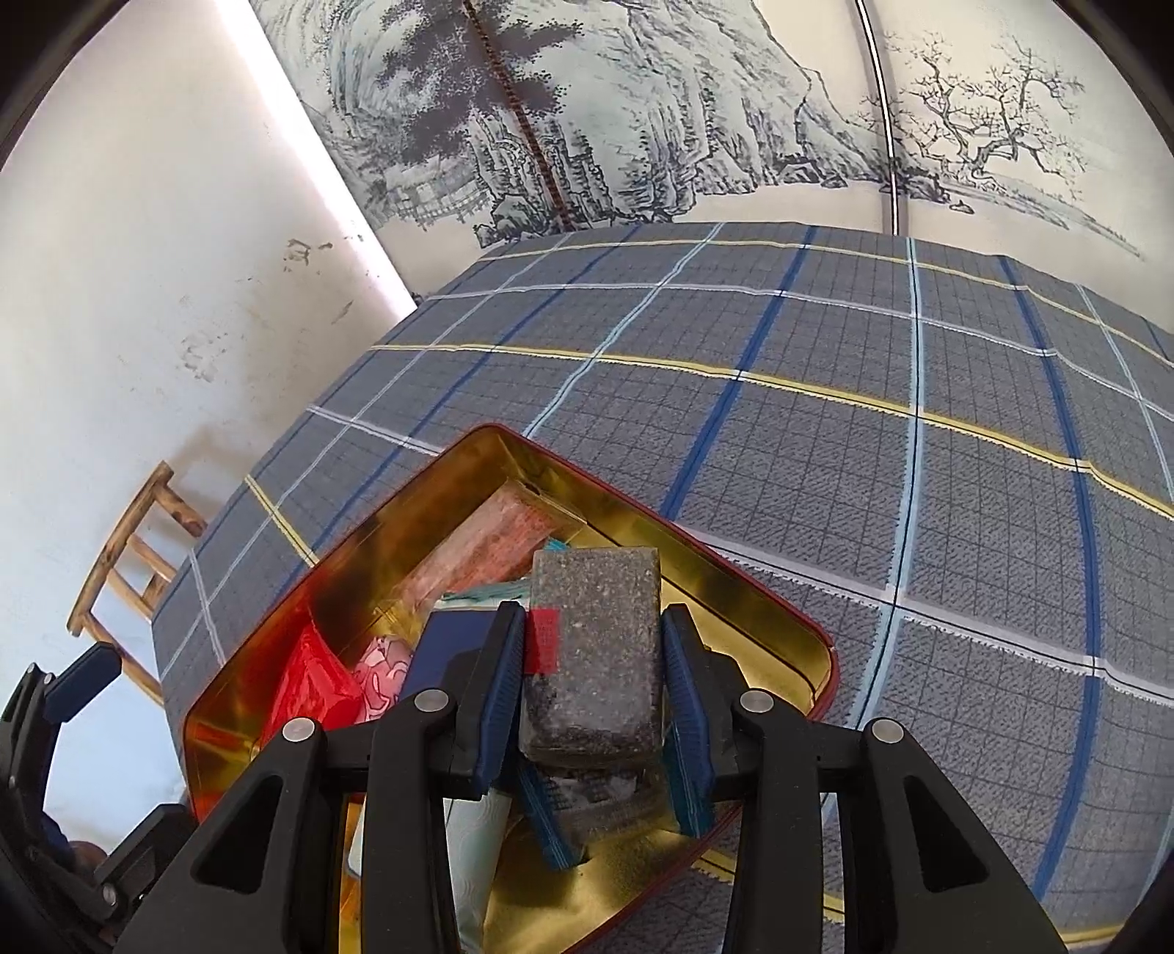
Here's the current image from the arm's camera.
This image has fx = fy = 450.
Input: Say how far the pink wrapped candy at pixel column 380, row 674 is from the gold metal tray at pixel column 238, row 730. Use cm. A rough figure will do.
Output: 13cm
